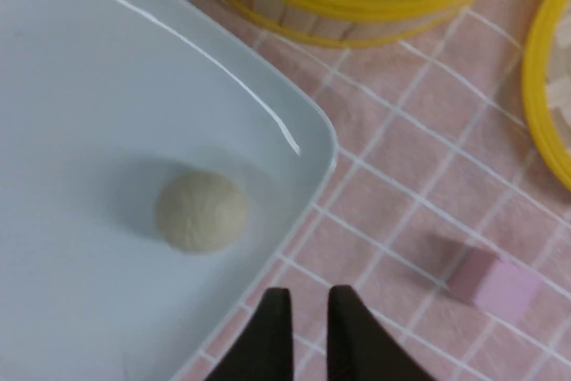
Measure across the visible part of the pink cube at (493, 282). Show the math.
Real size ≈ 3.2 cm
Endpoints: (482, 308), (505, 259)
Size in pixels = sqrt((505 - 482)^2 + (308 - 259)^2) = 54 px
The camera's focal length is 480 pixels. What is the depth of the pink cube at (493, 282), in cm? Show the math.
Distance = focal length * real size / size in pixels = 480 * 3.2 / 54 = 28.4 cm
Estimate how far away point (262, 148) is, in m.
0.292
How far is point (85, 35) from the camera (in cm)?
27.4
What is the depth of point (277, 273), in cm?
30.7
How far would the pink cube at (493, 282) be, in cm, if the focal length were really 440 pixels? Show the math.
Distance = focal length * real size / size in pixels = 440 * 3.2 / 54 = 26.1 cm
